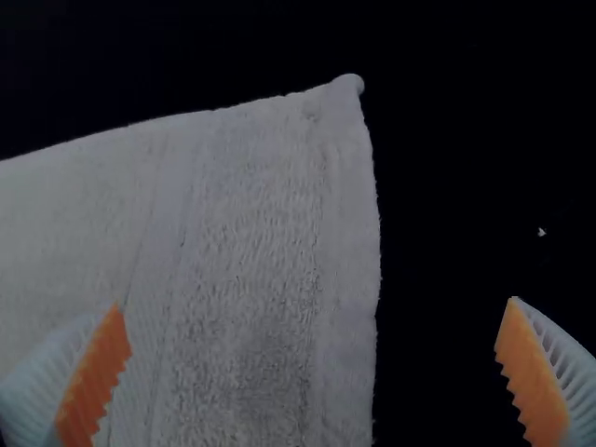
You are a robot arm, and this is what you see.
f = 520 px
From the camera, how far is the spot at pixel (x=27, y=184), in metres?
0.214

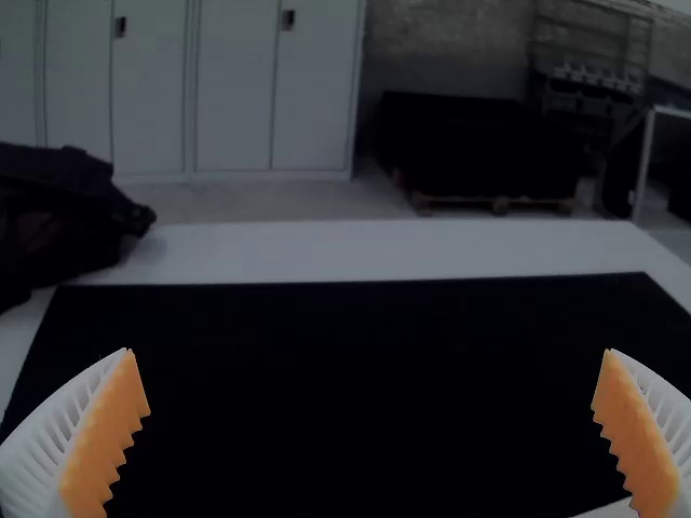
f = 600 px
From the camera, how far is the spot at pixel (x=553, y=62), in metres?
3.860

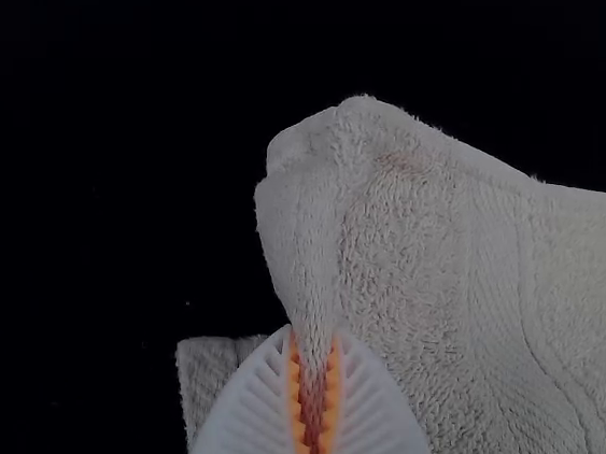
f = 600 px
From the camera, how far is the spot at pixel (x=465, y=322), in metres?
0.152

